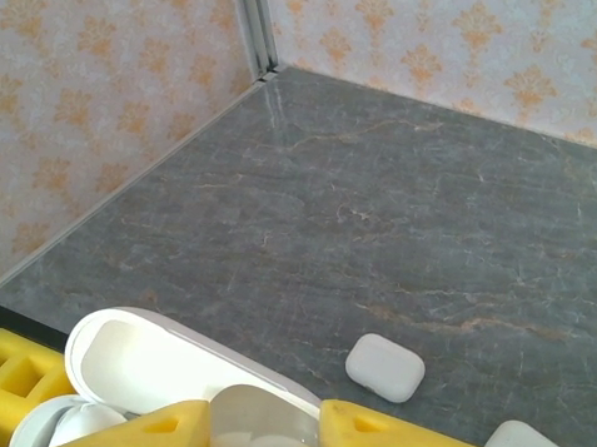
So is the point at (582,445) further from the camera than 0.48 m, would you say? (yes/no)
No.
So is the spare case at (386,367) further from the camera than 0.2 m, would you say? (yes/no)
Yes.
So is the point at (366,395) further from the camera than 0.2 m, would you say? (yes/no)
Yes.
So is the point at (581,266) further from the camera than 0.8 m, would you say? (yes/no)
No.
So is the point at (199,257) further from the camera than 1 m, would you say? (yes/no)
No.
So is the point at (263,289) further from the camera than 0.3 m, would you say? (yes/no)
Yes.
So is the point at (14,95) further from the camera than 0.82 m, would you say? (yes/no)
No.
